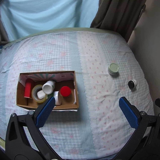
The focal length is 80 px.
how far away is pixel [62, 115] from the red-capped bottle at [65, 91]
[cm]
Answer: ~12.9 cm
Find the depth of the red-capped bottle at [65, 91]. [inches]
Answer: ~13.9 in
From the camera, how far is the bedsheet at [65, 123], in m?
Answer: ~0.331 m
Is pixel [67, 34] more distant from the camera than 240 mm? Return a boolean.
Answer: True
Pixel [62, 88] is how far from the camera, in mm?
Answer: ~355 mm
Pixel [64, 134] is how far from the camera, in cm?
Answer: ~30.3 cm
